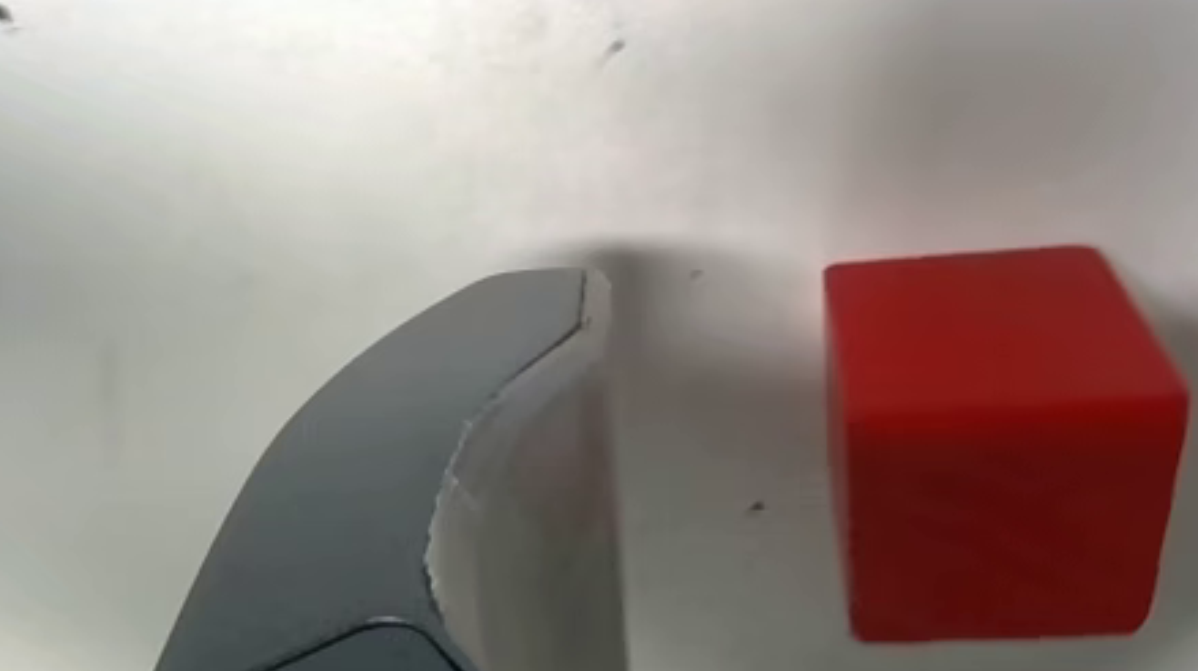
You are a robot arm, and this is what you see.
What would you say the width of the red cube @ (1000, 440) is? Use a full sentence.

The red cube @ (1000, 440) is roughly 4.0 centimetres across.

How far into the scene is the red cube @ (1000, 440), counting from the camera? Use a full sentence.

From where the picture was taken, the red cube @ (1000, 440) is about 12.6 centimetres away.

